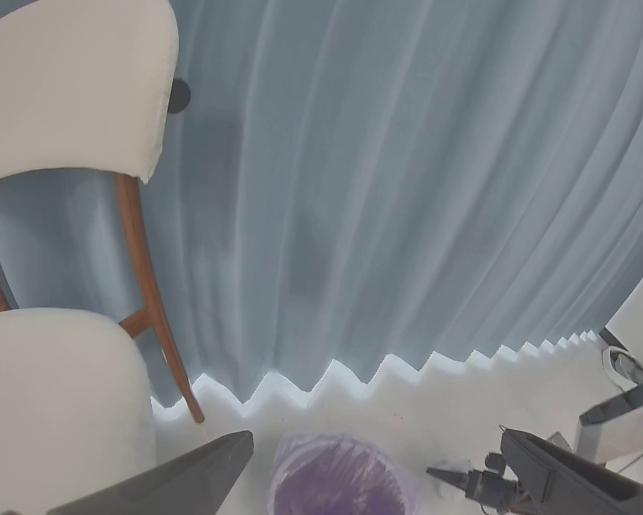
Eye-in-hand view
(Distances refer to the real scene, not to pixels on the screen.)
Measure how far pixel x=225, y=172 and pixel x=564, y=149 are from each other.
Looks like 71.6 cm.
Pixel x=602, y=366 or pixel x=346, y=353, farther from camera?
That would be pixel x=602, y=366.
Please report the distance between the lens and pixel x=564, y=149.
46.3 cm or so.
In this picture, how far from the camera is pixel x=483, y=359?
That's 96.2 cm.
I'd like the distance from the camera to pixel x=298, y=354.
It's roughly 63.9 cm from the lens.
